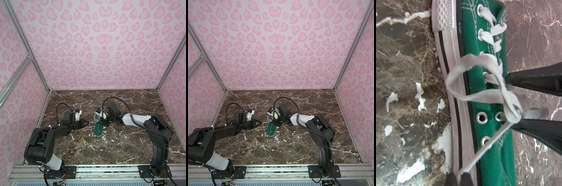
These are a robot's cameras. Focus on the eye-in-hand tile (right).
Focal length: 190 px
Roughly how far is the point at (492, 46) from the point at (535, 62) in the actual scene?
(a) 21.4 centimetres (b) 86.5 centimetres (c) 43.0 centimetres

(a) 21.4 centimetres

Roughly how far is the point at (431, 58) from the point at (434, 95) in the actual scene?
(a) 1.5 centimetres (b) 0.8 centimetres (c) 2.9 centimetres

(c) 2.9 centimetres

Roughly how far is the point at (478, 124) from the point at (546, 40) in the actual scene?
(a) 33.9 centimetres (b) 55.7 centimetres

(a) 33.9 centimetres

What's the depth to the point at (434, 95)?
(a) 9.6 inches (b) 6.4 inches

(b) 6.4 inches

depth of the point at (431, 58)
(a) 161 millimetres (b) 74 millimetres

(a) 161 millimetres

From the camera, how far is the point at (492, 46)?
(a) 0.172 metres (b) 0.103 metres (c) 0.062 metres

(a) 0.172 metres

